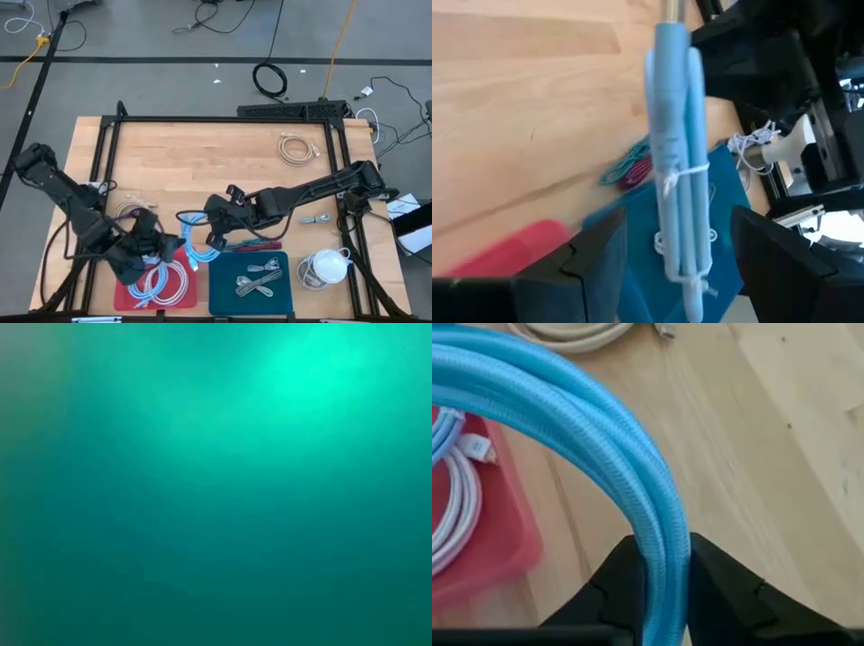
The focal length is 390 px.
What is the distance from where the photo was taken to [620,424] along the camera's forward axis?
0.081m

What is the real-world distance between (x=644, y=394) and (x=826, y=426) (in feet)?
0.496

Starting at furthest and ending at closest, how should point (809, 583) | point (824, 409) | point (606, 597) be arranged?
point (824, 409)
point (809, 583)
point (606, 597)

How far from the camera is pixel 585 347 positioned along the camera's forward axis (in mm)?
335

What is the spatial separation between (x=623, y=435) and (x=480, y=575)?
0.818 feet

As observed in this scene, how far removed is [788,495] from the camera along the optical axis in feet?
0.982

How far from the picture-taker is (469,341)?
0.249 feet

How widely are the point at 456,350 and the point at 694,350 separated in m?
0.299

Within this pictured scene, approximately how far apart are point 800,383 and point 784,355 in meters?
0.030

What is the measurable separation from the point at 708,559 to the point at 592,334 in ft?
0.972

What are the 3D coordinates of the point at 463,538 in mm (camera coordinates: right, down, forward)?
(-141, 41, 283)

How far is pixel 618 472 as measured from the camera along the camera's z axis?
0.256 feet

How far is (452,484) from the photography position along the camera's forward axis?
0.966 feet

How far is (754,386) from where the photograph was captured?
13.02 inches

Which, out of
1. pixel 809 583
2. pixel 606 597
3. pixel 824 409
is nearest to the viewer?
pixel 606 597

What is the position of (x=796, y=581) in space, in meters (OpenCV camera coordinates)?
(0.106, 0.069, 0.279)

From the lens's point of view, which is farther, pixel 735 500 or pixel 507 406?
pixel 735 500

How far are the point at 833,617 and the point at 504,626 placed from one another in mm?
234

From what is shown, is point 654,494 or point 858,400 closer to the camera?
point 654,494

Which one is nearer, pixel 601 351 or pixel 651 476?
pixel 651 476

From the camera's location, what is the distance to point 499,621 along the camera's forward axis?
0.275m

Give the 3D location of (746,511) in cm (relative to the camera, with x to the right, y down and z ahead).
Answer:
(7.5, 2.0, 29.6)

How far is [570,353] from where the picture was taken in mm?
344
